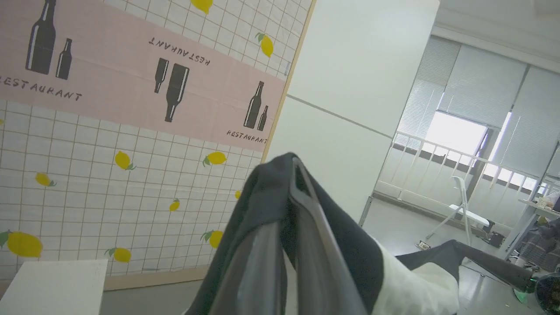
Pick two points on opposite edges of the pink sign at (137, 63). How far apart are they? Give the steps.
Real size ~ 29.4 cm
Edges: (125, 123), (146, 21)
Apparent size = sqrt((146 - 125)**2 + (123 - 21)**2) = 104 px
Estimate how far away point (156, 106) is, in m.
0.654
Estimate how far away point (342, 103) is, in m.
1.348
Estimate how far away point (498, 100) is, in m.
3.111
